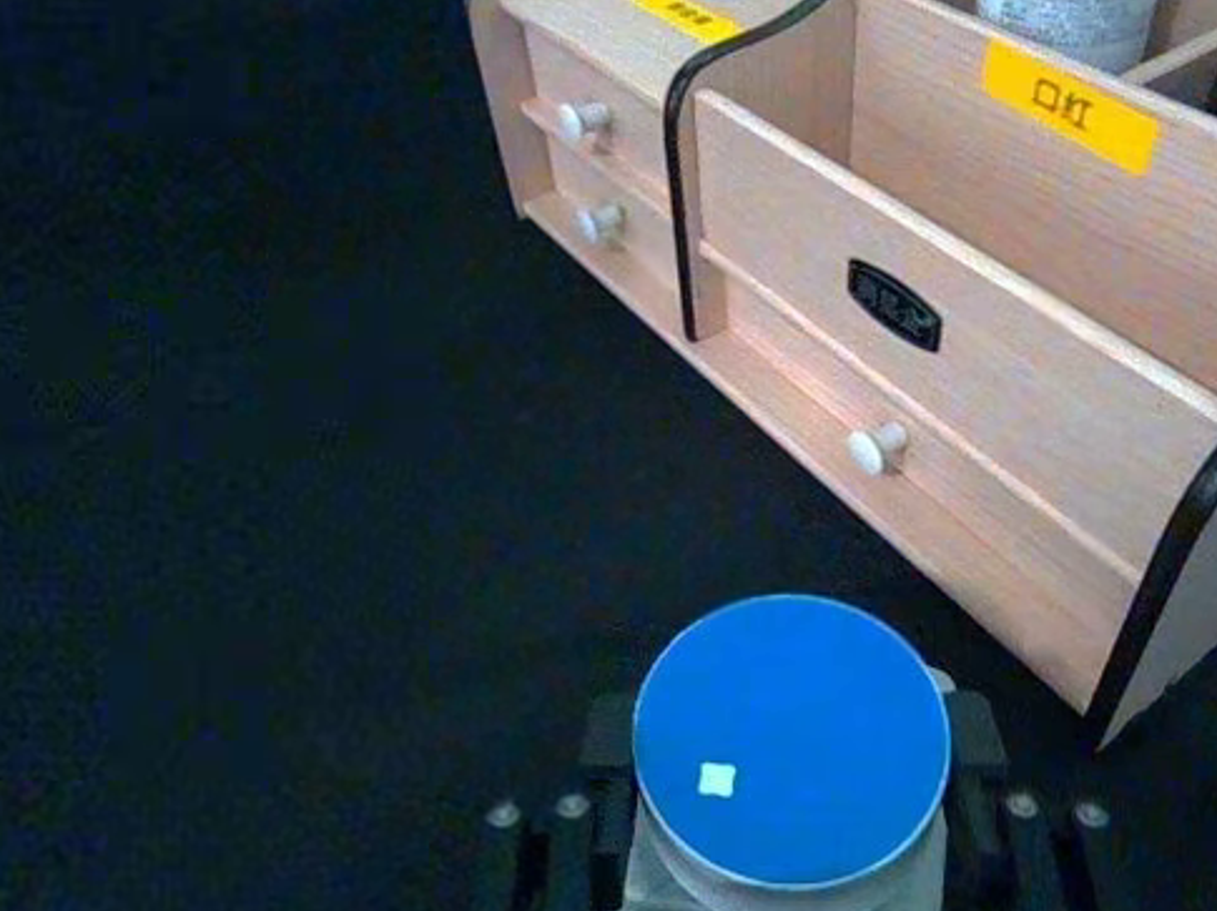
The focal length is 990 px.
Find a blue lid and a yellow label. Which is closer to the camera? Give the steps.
Blue lid: pixel (791, 731), depth ≈ 14.4 cm
Yellow label: pixel (1070, 106), depth ≈ 23.0 cm
Depths: 14.4 < 23.0
Closer to the camera: blue lid
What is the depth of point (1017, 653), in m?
0.23
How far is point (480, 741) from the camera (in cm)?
23.1
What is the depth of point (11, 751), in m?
0.23
